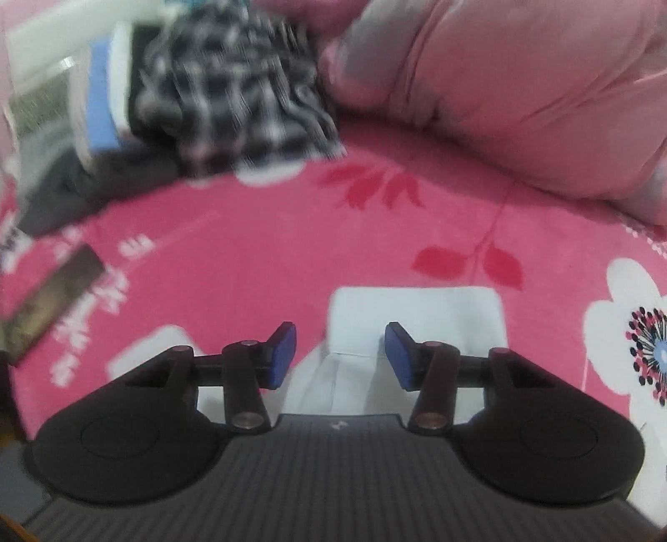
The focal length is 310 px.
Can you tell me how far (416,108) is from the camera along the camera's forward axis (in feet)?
1.100

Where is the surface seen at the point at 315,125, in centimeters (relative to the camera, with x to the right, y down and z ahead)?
(-2.8, -15.9, 34.4)

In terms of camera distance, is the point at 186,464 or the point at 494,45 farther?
the point at 494,45

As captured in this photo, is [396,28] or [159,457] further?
[396,28]

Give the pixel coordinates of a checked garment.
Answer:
(234, 87)

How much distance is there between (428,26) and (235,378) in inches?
12.48

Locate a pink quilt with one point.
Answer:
(520, 84)

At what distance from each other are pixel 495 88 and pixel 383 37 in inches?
5.07

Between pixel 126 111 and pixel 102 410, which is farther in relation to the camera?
pixel 126 111

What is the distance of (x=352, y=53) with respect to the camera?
29.4 centimetres

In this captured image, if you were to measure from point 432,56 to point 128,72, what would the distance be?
364 millimetres

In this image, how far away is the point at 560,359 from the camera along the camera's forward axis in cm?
20.0

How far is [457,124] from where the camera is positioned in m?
0.328

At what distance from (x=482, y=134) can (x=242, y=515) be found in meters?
0.396

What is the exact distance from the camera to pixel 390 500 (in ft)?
0.117

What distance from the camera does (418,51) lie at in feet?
0.845

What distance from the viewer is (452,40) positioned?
0.230 m

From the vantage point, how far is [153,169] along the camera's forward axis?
1.062ft

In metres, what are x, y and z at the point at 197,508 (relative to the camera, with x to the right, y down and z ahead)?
(-0.021, 0.036, 0.031)
